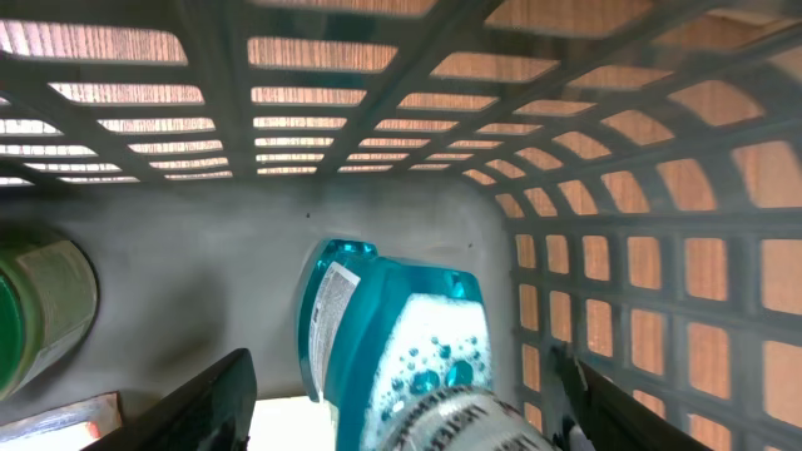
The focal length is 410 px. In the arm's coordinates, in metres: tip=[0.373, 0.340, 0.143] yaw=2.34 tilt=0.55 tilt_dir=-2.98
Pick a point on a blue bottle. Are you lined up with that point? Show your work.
Blue bottle: at (414, 312)
Where the gripper would land: (397, 370)
Gap right in the picture: about 0.005 m
Gap up in the picture: about 0.014 m
Picture right, in the arm's axes = (cos(yaw), sin(yaw)) = (cos(2.34), sin(2.34)) = (-0.696, 0.718)
Picture up, in the arm's axes = (-sin(yaw), cos(yaw)) = (-0.718, -0.696)
Move = gap right * picture right + gap up * picture up = 0.005 * (-0.696, 0.718) + 0.014 * (-0.718, -0.696) = (-0.014, -0.006) m
Target = tip + move = (0.373, 0.340) + (-0.014, -0.006) = (0.359, 0.334) m
Distance to move = sqrt((-0.014)^2 + (-0.006)^2) = 0.015 m
Lined up (within 0.02 m)? 0.015 < 0.02, so yes
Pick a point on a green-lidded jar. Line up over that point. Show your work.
Green-lidded jar: at (48, 286)
Where the gripper would land: (397, 370)
Gap right in the picture: about -0.098 m
Gap up in the picture: about 0.012 m
Picture right, in the arm's axes = (cos(yaw), sin(yaw)) = (cos(2.34), sin(2.34)) = (-0.696, 0.718)
Picture up, in the arm's axes = (-sin(yaw), cos(yaw)) = (-0.718, -0.696)
Move = gap right * picture right + gap up * picture up = -0.098 * (-0.696, 0.718) + 0.012 * (-0.718, -0.696) = (0.060, -0.079) m
Target = tip + move = (0.373, 0.340) + (0.060, -0.079) = (0.433, 0.261) m
Distance to move = sqrt(0.060^2 + (-0.079)^2) = 0.099 m
Already lined up (within 0.02 m)? 0.099 >= 0.02, so no
